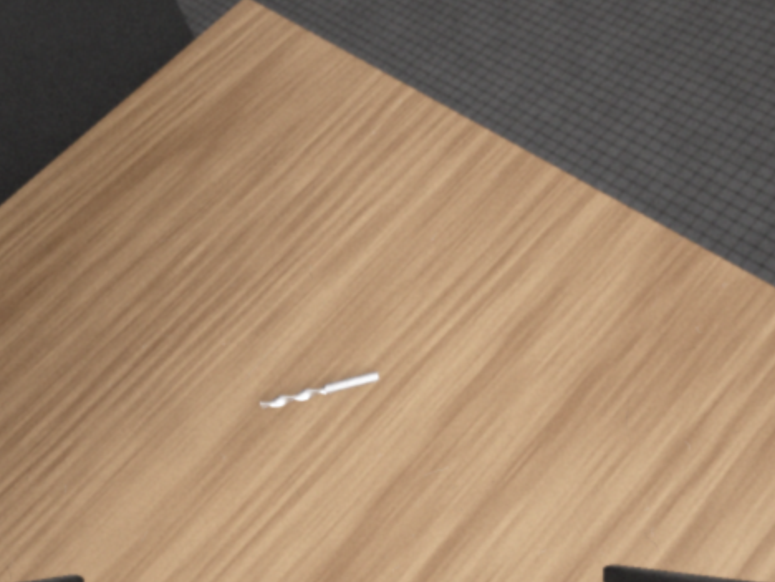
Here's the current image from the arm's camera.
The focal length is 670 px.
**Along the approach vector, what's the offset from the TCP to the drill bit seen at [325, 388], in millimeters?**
About 288 millimeters, forward only.

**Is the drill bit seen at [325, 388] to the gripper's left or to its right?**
Going by the photo, left.

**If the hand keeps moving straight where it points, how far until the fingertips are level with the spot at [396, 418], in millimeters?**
Still 276 millimeters.

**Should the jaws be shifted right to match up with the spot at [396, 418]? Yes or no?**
Yes

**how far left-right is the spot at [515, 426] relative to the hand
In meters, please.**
I'd say 0.099 meters right.

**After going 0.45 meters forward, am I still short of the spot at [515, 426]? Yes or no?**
No

